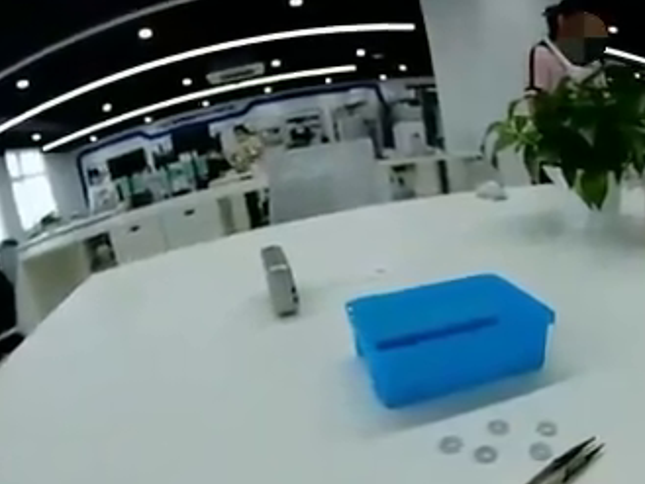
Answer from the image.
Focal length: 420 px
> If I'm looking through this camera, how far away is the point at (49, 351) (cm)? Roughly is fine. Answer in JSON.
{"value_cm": 57}
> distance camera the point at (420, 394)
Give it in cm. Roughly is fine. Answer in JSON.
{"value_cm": 31}
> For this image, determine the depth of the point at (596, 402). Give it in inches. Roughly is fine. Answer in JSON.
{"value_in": 10}
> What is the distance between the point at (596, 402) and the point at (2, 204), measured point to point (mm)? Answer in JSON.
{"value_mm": 5826}
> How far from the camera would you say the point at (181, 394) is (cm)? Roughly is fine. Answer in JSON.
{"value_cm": 38}
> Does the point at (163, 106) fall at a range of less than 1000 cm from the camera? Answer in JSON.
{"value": true}
